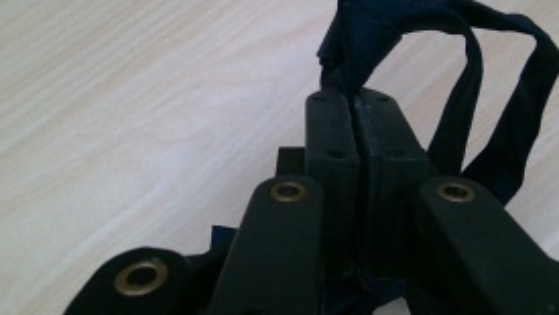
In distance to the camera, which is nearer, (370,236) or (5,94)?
(370,236)

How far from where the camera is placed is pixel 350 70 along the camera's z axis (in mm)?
119

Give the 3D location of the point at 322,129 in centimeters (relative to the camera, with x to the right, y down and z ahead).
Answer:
(1.0, -0.6, 9.7)

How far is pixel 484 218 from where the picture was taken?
6.8cm

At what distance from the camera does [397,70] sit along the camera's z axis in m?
0.193

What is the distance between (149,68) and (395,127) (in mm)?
152

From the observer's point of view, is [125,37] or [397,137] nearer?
[397,137]

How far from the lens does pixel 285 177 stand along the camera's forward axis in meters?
0.083

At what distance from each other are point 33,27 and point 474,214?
237mm

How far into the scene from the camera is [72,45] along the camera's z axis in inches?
8.84

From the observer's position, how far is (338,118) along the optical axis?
0.102 meters

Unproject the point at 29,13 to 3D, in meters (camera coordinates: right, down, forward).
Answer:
(-0.128, -0.075, 0.233)

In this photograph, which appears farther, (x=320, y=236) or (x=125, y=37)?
(x=125, y=37)

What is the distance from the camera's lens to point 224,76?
207 millimetres

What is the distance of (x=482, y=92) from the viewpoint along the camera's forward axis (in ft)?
0.605

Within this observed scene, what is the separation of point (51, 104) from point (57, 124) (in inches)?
0.45

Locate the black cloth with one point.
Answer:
(373, 35)

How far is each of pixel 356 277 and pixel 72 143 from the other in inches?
6.59
